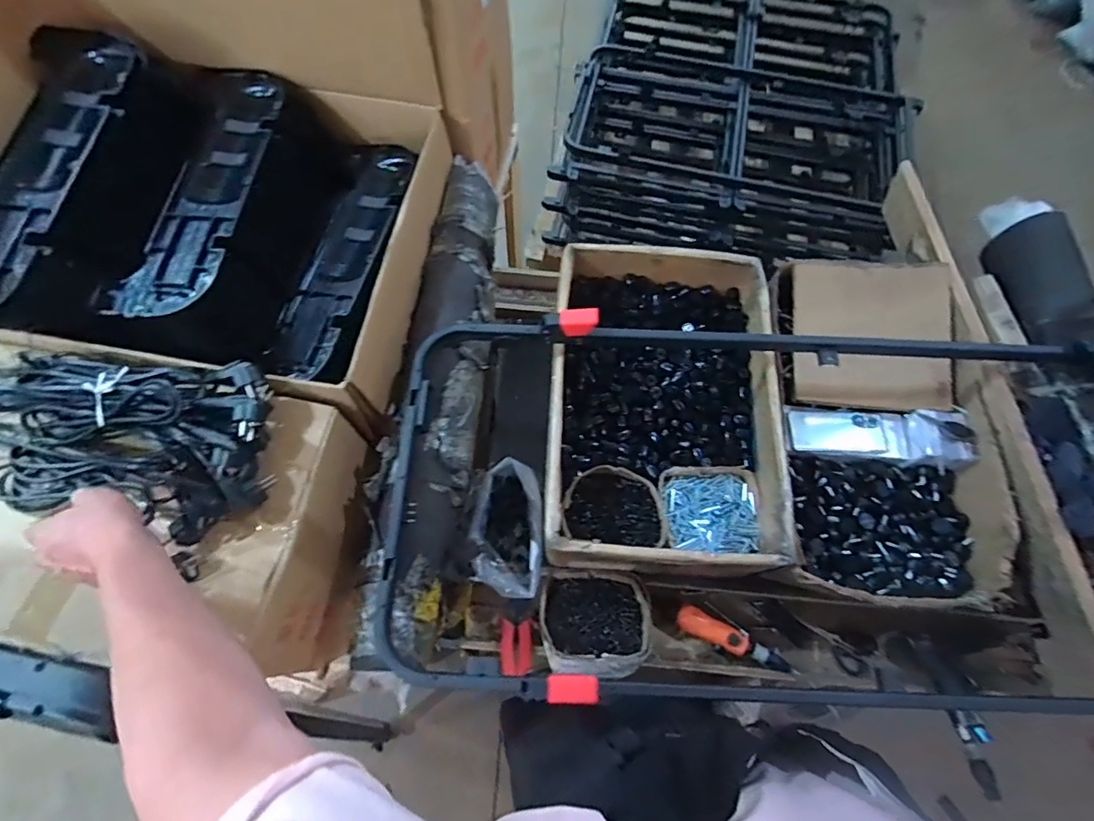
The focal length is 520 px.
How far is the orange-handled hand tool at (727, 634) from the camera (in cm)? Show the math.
Edge pixels: (677, 613), (791, 670)
Physical size parallel to the image plane ~ 20.6 cm
Size in pixels = sqrt((791 - 677)**2 + (670 - 613)**2) = 127 px
Distance from the camera = focal length * physical size / size in pixels = 520 * 20.6 / 127 = 84.3 cm
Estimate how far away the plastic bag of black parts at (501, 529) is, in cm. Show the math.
Edge pixels: (506, 457), (506, 600)
Physical size parallel to the image plane ~ 22.9 cm
Size in pixels = 600 - 457 = 143 px
Distance from the camera = focal length * physical size / size in pixels = 520 * 22.9 / 143 = 83.3 cm
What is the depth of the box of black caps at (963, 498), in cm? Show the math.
Edge pixels: (793, 510), (1017, 510)
Physical size parallel to the image plane ~ 35.4 cm
Size in pixels = 1017 - 793 = 224 px
Distance from the camera = focal length * physical size / size in pixels = 520 * 35.4 / 224 = 82.2 cm
